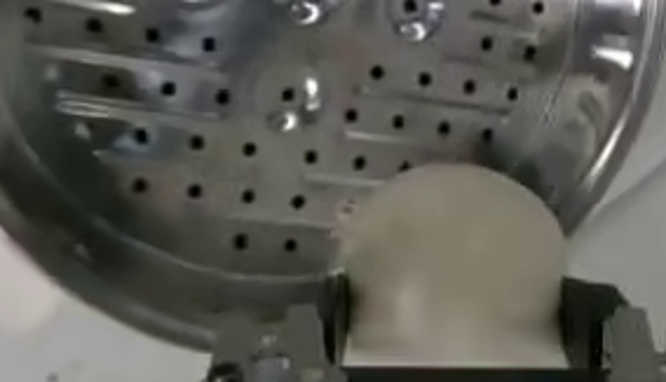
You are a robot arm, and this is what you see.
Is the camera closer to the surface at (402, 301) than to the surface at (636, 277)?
yes
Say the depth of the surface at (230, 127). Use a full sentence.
Relative to the camera, the surface at (230, 127) sits at a depth of 36.4 cm.
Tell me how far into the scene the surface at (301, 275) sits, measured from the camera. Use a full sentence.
The depth at the surface at (301, 275) is 39.1 cm.
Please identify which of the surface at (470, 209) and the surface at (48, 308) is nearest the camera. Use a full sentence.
Comparing the surface at (470, 209) and the surface at (48, 308), the smaller distance from the camera belongs to the surface at (470, 209).
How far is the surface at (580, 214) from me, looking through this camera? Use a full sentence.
The surface at (580, 214) sits 33.2 cm from the camera.
